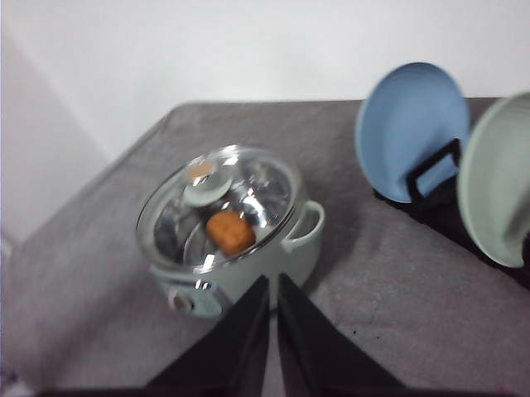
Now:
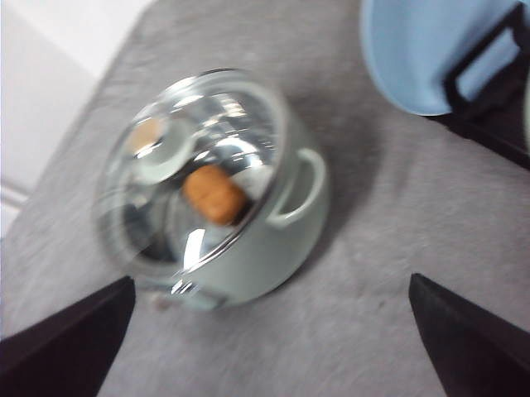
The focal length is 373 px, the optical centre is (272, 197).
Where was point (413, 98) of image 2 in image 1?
[387, 188]
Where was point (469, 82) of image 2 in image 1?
[424, 183]
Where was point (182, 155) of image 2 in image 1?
[219, 192]
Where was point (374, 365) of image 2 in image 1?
hidden
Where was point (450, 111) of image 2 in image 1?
[410, 201]
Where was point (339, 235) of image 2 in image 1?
[324, 281]
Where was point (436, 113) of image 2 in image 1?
[401, 201]
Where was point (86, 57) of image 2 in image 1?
[102, 137]
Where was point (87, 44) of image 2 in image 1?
[108, 126]
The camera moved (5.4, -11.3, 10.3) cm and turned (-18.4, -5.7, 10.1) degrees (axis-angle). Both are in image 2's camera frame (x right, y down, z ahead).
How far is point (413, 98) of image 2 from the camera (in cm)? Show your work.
In image 1: (387, 188)
Lens distortion: small
Without the rotation = (387, 188) rotated by (18.4, 5.7, -10.1) degrees = (424, 34)
Disparity in y = 34 - 98 = -64 px
Pixels from centre = 34 - 197 = -163 px
Depth = (focal length * move down - pixels from centre * move ahead) / disparity = (373 * (-11.3) - (-163) * 10.3) / (-64) = (-4214.9 - (-1678.9)) / (-64) = -2536 / (-64) = 39.6 cm
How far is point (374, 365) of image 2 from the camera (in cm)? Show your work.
In image 1: hidden, so can't triangulate
Depth ≈ 34.6 cm
